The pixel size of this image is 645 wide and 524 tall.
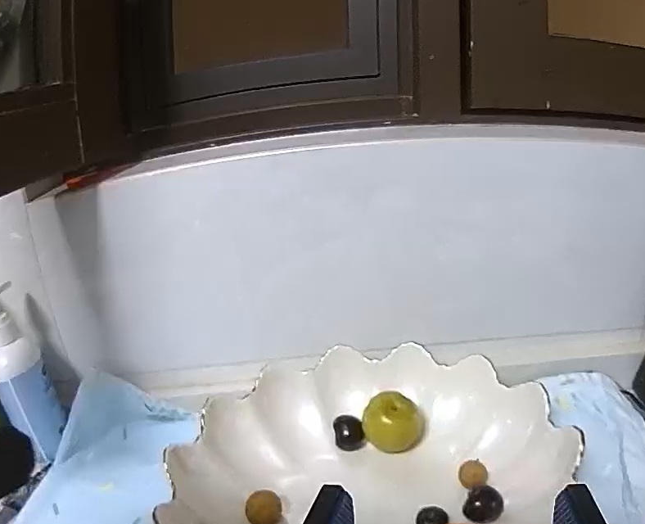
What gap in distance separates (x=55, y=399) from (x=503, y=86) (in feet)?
1.714

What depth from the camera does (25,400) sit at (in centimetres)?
41.3

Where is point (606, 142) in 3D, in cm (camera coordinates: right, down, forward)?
(23.5, -11.4, 37.9)

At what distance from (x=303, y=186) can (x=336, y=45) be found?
20.4cm

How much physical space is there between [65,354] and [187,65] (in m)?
0.329

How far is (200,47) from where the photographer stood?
529 mm

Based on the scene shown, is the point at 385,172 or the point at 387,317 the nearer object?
the point at 385,172

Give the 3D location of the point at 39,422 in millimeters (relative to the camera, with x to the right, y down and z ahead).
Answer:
(-288, 136, 425)

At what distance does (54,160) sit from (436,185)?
315 millimetres

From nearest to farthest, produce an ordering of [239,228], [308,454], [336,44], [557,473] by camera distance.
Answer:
[557,473] < [308,454] < [239,228] < [336,44]

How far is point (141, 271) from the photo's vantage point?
1.453 ft

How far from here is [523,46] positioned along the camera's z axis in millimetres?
418

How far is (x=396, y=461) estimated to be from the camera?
375 mm

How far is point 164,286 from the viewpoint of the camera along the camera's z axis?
447 millimetres

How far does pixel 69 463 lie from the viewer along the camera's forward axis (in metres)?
0.431

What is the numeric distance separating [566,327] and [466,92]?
0.800ft

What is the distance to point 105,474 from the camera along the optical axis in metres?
0.418

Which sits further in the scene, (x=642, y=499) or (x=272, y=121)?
(x=272, y=121)

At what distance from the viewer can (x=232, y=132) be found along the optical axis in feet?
1.622

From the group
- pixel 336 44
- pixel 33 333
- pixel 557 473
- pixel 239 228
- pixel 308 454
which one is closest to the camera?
pixel 557 473

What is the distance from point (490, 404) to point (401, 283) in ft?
0.422

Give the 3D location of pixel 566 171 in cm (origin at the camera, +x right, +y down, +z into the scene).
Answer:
(20.0, -8.3, 38.8)

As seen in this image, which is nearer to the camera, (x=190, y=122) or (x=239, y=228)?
(x=239, y=228)
